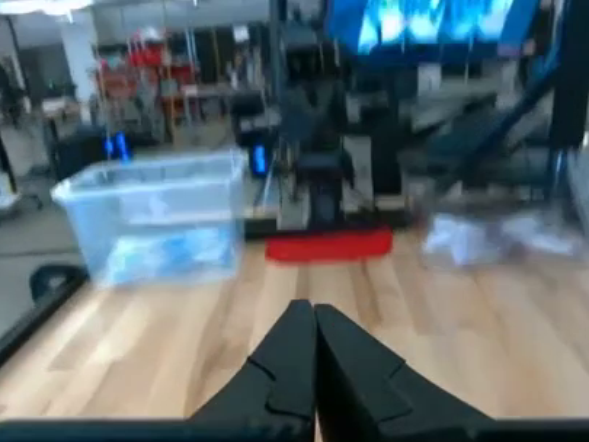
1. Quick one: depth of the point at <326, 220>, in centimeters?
About 59.7 cm.
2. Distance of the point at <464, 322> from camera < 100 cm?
Yes
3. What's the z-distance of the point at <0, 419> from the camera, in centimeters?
35.4 cm from the camera.
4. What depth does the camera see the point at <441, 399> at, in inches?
2.5 in.
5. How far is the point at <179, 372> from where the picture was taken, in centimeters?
It's about 38.3 cm away.
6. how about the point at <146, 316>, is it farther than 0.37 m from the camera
Yes
